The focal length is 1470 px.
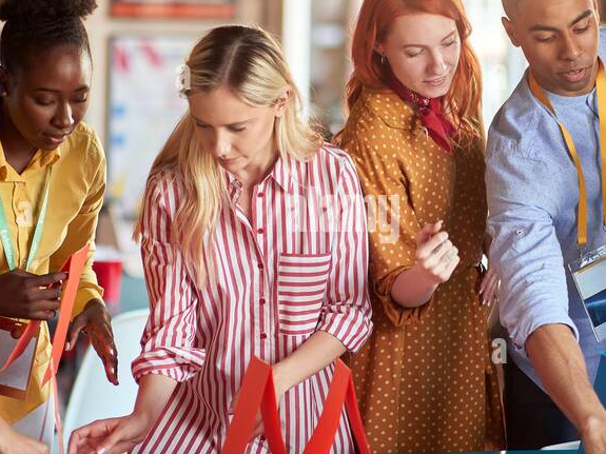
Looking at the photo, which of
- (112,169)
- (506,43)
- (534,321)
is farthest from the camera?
(112,169)

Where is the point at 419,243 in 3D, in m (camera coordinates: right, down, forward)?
(0.19, 0.03, 2.45)

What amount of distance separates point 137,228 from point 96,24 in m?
4.40

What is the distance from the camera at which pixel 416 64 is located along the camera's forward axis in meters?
2.58

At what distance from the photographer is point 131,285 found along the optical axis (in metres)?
4.23

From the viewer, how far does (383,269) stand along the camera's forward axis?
8.27ft

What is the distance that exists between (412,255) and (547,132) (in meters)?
0.31

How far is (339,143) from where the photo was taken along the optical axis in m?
2.65

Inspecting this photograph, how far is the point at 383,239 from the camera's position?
253 centimetres

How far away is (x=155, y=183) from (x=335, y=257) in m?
0.32

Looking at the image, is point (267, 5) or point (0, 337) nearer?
point (0, 337)

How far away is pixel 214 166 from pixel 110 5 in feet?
14.6

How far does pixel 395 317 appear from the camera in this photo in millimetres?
2544

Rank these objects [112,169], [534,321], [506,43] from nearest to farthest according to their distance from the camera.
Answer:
1. [534,321]
2. [506,43]
3. [112,169]

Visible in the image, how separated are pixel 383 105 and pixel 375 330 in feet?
1.31

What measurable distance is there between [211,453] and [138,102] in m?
4.52

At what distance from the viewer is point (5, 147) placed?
2.68 metres

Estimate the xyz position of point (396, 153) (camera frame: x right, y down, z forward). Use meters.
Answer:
(0.16, -0.13, 2.59)

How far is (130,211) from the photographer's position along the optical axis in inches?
264

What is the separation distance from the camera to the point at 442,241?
7.94 feet

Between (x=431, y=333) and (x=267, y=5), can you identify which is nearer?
(x=431, y=333)

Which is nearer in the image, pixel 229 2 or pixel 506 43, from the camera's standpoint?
pixel 506 43

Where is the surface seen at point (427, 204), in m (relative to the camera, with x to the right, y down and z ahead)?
(0.22, -0.04, 2.60)
